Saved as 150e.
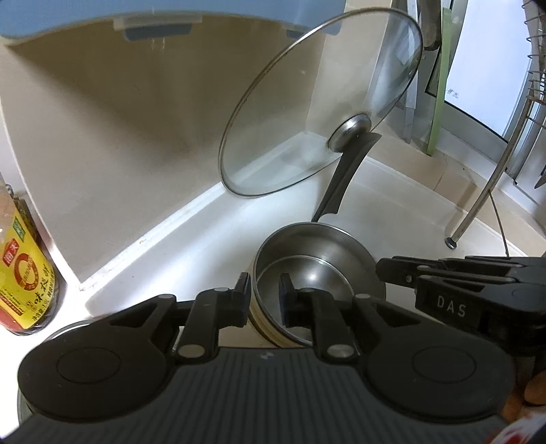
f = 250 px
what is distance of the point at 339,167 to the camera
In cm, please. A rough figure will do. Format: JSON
{"value_cm": 32}
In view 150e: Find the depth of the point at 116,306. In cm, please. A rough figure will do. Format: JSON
{"value_cm": 22}
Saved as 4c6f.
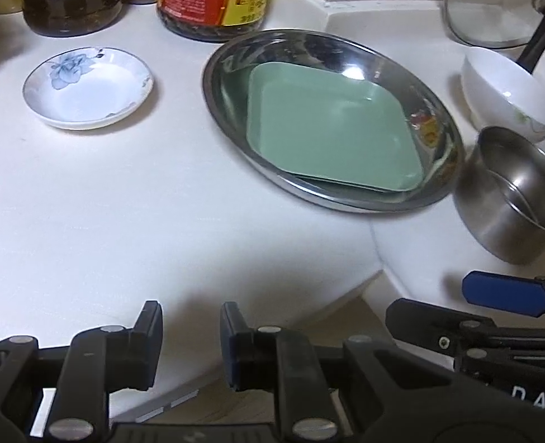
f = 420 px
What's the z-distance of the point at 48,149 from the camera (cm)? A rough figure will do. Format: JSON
{"value_cm": 27}
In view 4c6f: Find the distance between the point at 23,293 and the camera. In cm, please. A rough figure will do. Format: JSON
{"value_cm": 20}
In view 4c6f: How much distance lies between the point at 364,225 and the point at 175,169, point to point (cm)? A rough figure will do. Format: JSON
{"value_cm": 14}
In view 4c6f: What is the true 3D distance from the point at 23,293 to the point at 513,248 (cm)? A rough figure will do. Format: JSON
{"value_cm": 34}
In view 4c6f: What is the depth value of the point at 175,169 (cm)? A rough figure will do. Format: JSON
{"value_cm": 28}
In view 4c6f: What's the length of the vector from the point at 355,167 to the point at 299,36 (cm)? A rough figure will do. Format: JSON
{"value_cm": 15}
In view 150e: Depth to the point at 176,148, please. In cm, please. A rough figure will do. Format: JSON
{"value_cm": 23}
